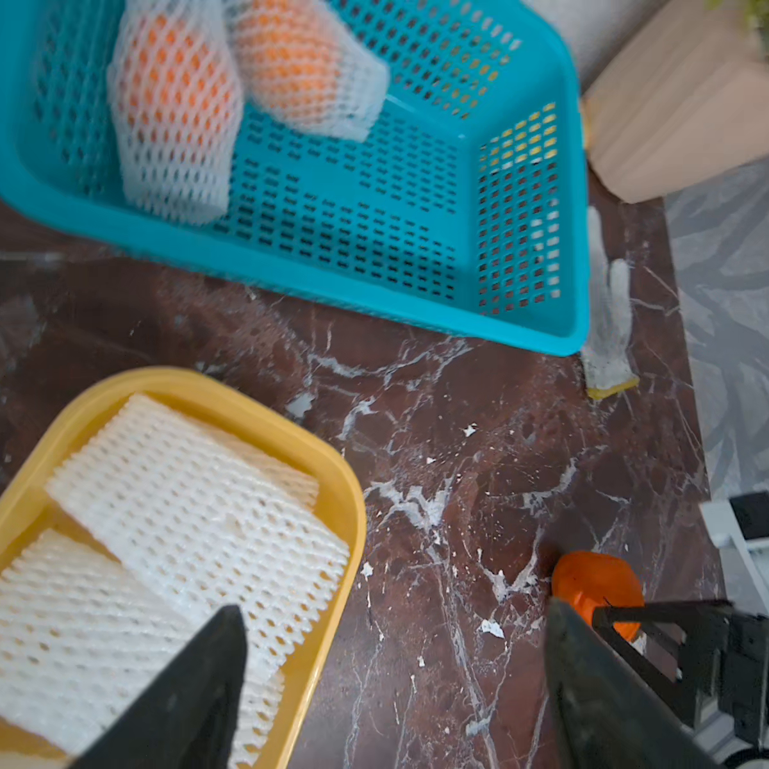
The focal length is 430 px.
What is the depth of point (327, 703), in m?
0.291
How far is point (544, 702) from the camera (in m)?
0.385
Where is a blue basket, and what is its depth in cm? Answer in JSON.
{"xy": [427, 225], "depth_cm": 39.3}
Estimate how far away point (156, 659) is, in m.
0.197
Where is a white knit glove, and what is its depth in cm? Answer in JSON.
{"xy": [607, 364], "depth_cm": 49.0}
